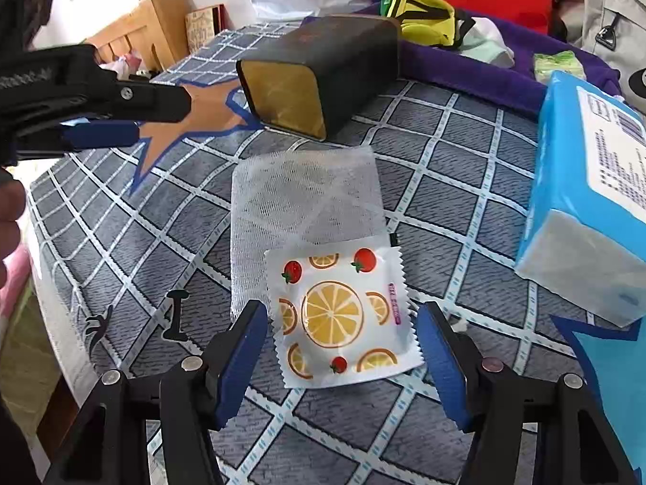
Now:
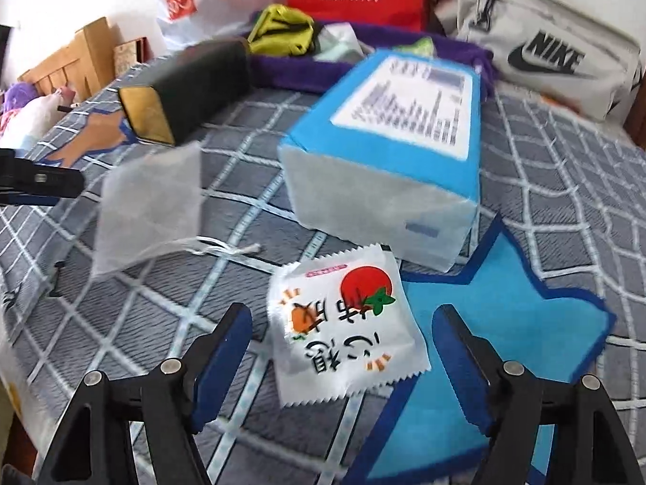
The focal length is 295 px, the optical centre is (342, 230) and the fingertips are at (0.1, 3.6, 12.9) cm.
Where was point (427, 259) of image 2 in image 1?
[614, 317]
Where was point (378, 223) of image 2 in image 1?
[595, 286]
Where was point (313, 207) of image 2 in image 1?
[547, 263]
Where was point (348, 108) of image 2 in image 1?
[593, 168]
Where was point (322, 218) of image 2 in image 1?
[547, 274]
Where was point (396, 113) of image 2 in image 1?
[626, 180]
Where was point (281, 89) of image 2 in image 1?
[435, 86]
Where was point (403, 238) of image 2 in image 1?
[609, 301]
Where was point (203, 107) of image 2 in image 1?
[356, 96]
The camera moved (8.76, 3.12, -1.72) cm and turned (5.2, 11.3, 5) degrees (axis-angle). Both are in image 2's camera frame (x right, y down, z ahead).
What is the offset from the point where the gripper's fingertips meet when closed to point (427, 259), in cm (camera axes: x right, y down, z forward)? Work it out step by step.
Match in image 1: (614, 317)
Lens distortion: too large to triangulate
Estimated depth ≈ 14.2 cm
Right of the camera = (x - centre x) × depth / focal length = (427 - 342) × 14.2 / 295 = 4.1 cm
Down from the camera = (y - centre y) × depth / focal length = (259 - 230) × 14.2 / 295 = 1.4 cm
From the fingertips = (right, down, depth) - fingertips = (4.1, 1.4, 14.2) - (0.1, 3.6, 12.9) = (4.0, -2.2, 1.3) cm
Would the fingertips close on that exact spot? no
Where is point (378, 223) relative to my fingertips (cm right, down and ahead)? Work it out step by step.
Match in image 1: (595, 286)
Lens distortion: too large to triangulate
Estimated depth ≈ 13.6 cm
Right of the camera = (x - centre x) × depth / focal length = (378 - 342) × 13.6 / 295 = 1.7 cm
Down from the camera = (y - centre y) × depth / focal length = (223 - 230) × 13.6 / 295 = -0.3 cm
From the fingertips = (right, down, depth) - fingertips = (1.7, -0.3, 13.6) - (0.1, 3.6, 12.9) = (1.6, -3.9, 0.7) cm
Would the fingertips close on that exact spot? no
